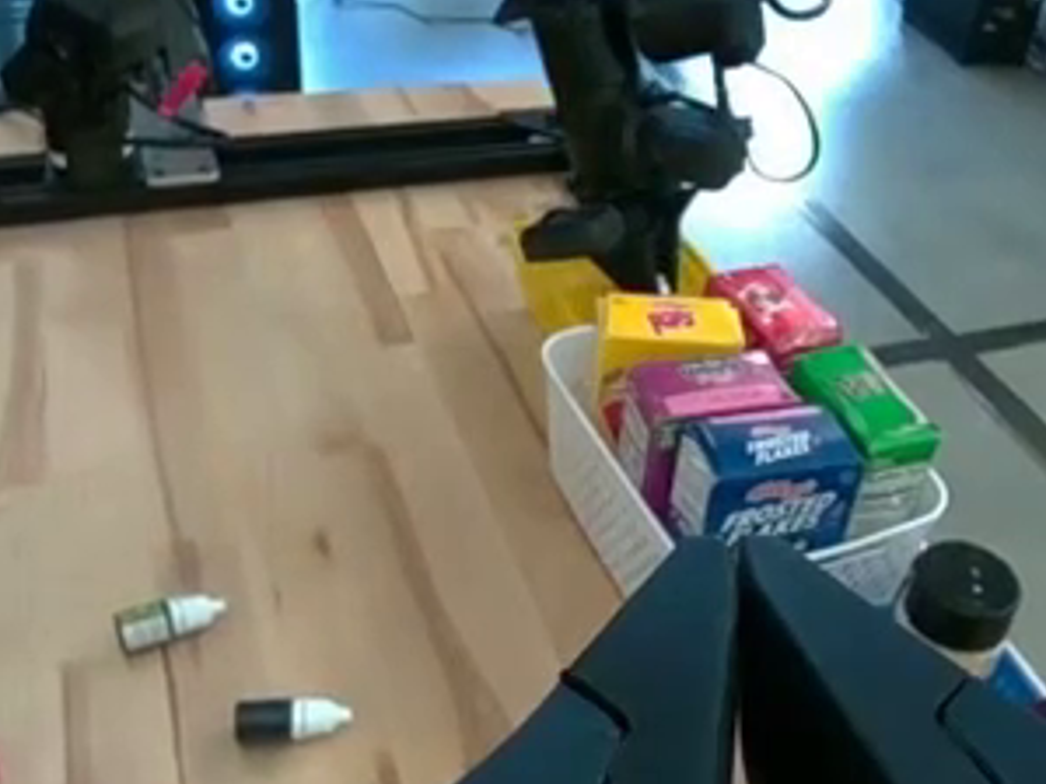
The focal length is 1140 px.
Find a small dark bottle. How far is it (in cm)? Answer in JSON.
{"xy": [960, 596], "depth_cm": 45.9}
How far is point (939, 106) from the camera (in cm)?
324.6
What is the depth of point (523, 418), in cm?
69.1
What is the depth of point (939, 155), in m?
3.000
